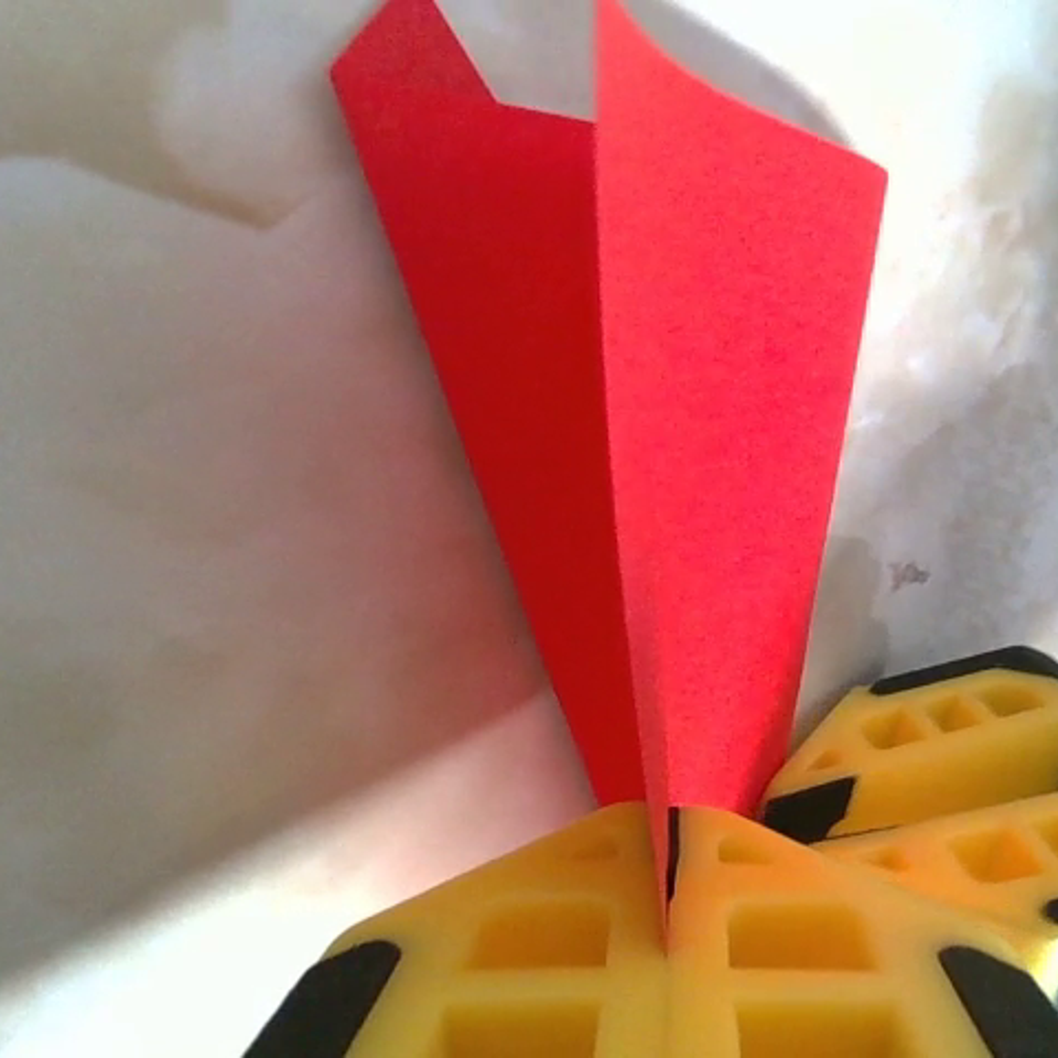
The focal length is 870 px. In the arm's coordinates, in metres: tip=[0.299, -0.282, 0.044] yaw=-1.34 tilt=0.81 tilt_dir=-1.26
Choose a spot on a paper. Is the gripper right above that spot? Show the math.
Paper: at (697, 397)
Spot straight below the gripper: (508, 741)
Error right in the image ~ 0.021 m
Error up in the image ~ 0.043 m
Image right, in the arm's axes = (cos(yaw), sin(yaw)) = (cos(-1.34), sin(-1.34)) = (0.229, -0.973)
Image up, in the arm's axes = (-sin(yaw), cos(yaw)) = (0.973, 0.229)
Move = error right * image right + error up * image up = 0.021 * (0.229, -0.973) + 0.043 * (0.973, 0.229) = (0.047, -0.011) m
Target = tip + move = (0.299, -0.282) + (0.047, -0.011) = (0.346, -0.293) m
Distance to move = sqrt(0.047**2 + (-0.011)**2) = 0.048 m
Lined up (within 0.02 m)? 0.048 >= 0.02, so no
